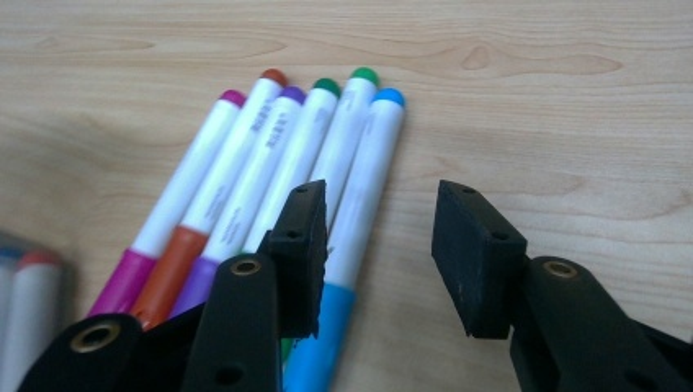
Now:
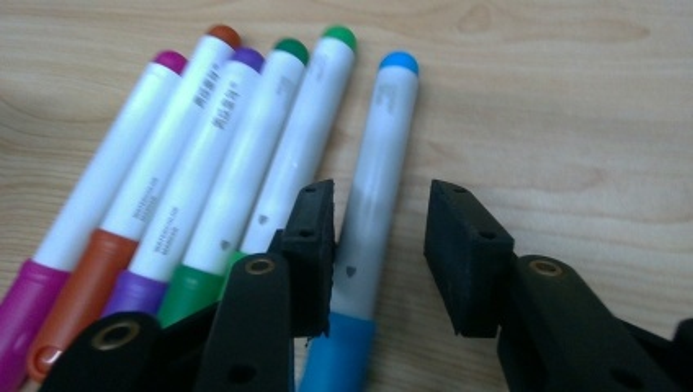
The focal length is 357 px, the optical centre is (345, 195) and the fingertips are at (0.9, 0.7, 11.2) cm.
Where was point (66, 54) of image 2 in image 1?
[151, 95]
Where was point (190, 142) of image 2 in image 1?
[249, 159]
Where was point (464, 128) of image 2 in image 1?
[466, 145]
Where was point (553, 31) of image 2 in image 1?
[541, 66]
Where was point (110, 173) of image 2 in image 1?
[188, 184]
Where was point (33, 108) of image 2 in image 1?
[126, 137]
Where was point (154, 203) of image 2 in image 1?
[221, 205]
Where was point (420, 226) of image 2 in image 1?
[428, 227]
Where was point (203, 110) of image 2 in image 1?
[258, 134]
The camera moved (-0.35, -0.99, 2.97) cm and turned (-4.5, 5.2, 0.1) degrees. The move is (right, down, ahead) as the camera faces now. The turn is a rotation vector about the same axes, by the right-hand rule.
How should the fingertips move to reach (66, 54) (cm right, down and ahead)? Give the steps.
Match in image 1: (151, 95)
Lens distortion: small
Corrected for the turn = (151, 95) rotated by (4.5, -5.2, -0.1) degrees = (100, 58)
Shift in x = 100 - 66 = 34 px
Pixels from centre = 100 - 345 = -245 px
Depth = (focal length · move right - pixels from centre · move ahead) / shift = (357 · (-0.35) - (-245) · 2.97) / 34 = (-124.95 - (-727.65)) / 34 = 602.7 / 34 = 17.7 cm
Right of the camera ≈ -14.0 cm
Down from the camera ≈ -7.1 cm
From the fingertips = (right, down, depth) - fingertips = (-14.0, -7.1, 17.7) - (0.9, 0.7, 11.2) = (-14.9, -7.8, 6.5) cm
Would closing now pinch that exact spot? no
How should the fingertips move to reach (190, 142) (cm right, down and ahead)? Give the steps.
Match in image 1: (249, 159)
Lens distortion: small
Corrected for the turn = (249, 159) rotated by (4.5, -5.2, -0.1) degrees = (212, 129)
Shift in x = 212 - 190 = 22 px
Pixels from centre = 212 - 345 = -133 px
Depth = (focal length · move right - pixels from centre · move ahead) / shift = (357 · (-0.35) - (-133) · 2.97) / 22 = (-124.95 - (-395.01)) / 22 = 270.06 / 22 = 12.3 cm
Right of the camera = (x - centre x) · depth / focal length = (190 - 345) · 12.3 / 357 = -5.3 cm
Down from the camera = (y - centre y) · depth / focal length = (142 - 195) · 12.3 / 357 = -1.8 cm
From the fingertips = (right, down, depth) - fingertips = (-5.3, -1.8, 12.3) - (0.9, 0.7, 11.2) = (-6.2, -2.5, 1.1) cm
Would closing now pinch that exact spot? no
